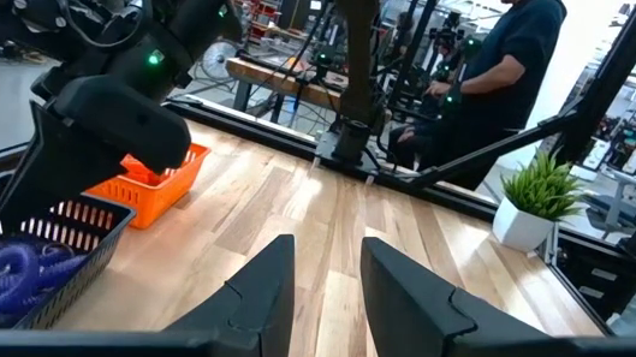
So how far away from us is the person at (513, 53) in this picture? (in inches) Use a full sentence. The camera sees the person at (513, 53) at a depth of 53.4 inches.
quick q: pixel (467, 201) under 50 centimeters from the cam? No.
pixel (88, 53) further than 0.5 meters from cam No.
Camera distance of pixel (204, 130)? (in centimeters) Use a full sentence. The depth of pixel (204, 130) is 74.1 centimeters.
